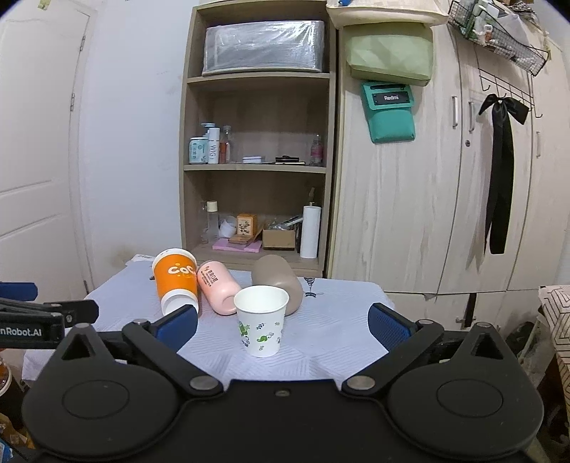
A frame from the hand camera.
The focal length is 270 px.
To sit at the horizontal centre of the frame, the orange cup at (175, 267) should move right.
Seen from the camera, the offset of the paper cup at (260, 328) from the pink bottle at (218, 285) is 2.9 inches to the right, 1.6 inches down and 3.8 inches back.
